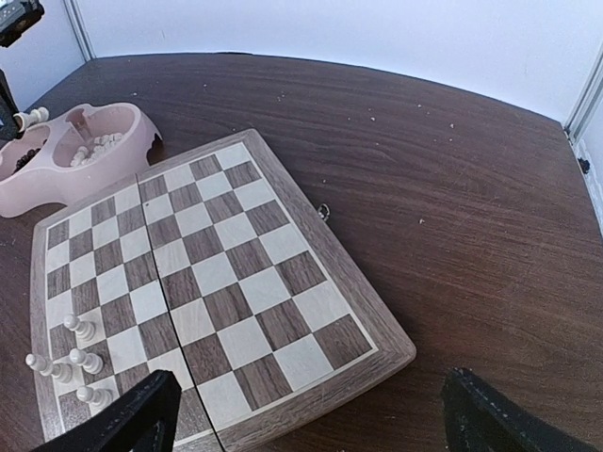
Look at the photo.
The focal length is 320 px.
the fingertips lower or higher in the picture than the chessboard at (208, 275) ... lower
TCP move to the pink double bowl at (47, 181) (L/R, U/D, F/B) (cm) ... left by 32.2 / up by 1.3 / forward by 23.5
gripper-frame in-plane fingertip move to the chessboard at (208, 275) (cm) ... left by 7.8 / down by 4.5
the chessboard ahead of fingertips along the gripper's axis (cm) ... 13.9
